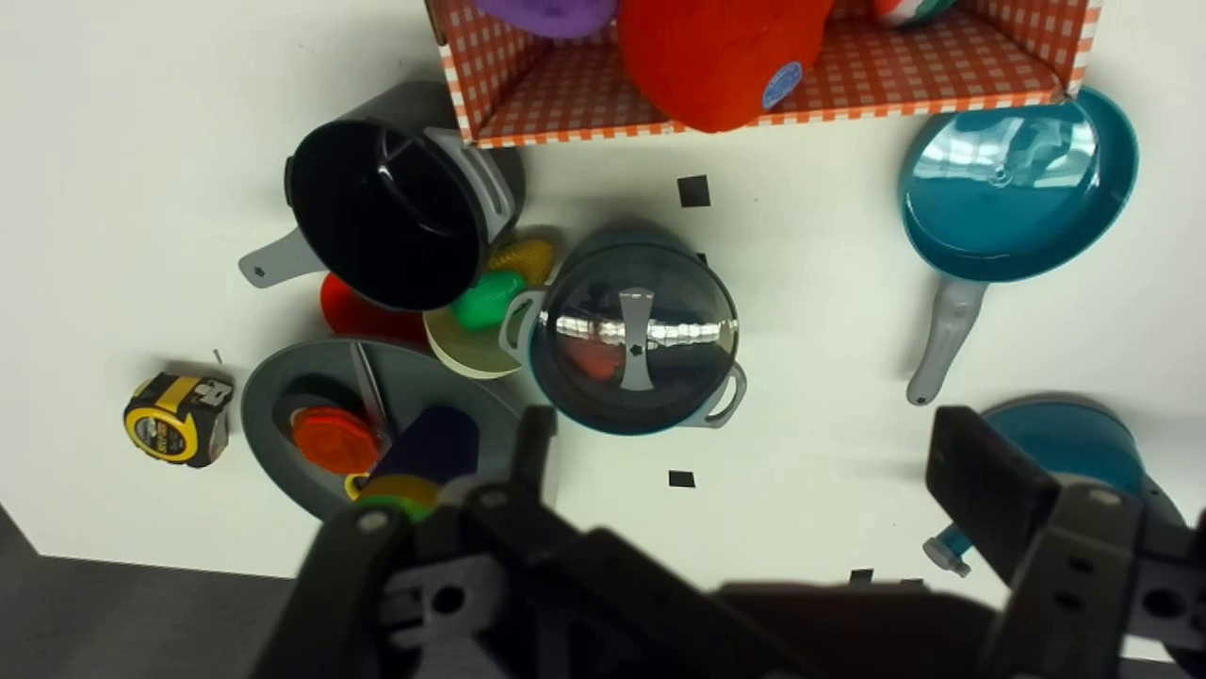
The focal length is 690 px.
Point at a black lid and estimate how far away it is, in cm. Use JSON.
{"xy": [634, 338], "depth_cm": 38.1}
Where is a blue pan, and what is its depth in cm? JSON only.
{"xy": [1019, 173], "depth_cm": 38.8}
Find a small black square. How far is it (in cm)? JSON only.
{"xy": [680, 477], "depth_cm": 57.7}
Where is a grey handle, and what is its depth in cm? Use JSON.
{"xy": [961, 293], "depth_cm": 41.8}
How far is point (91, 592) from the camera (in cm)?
125.5
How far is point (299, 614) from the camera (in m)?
0.089
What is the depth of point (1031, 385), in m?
0.474
